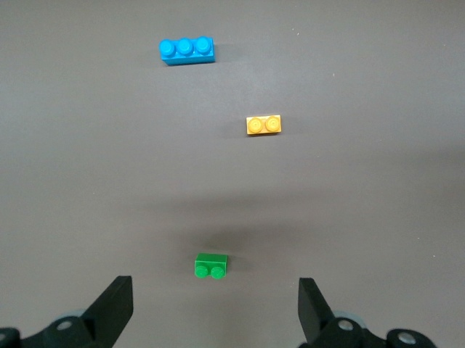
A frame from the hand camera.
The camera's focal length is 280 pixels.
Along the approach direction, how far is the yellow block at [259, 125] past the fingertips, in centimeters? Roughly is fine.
36
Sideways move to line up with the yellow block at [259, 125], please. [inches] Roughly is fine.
right by 2
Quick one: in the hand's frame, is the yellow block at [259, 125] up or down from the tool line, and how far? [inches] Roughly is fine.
up by 5
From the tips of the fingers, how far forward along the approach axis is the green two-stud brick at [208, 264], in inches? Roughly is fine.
16
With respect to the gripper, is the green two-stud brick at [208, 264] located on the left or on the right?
left
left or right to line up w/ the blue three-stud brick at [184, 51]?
left
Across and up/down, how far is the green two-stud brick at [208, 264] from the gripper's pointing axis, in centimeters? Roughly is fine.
left by 4 / down by 15
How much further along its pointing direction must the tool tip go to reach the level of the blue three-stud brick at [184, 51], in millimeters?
350
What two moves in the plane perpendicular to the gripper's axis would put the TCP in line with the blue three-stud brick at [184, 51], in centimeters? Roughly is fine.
left by 8 / up by 25
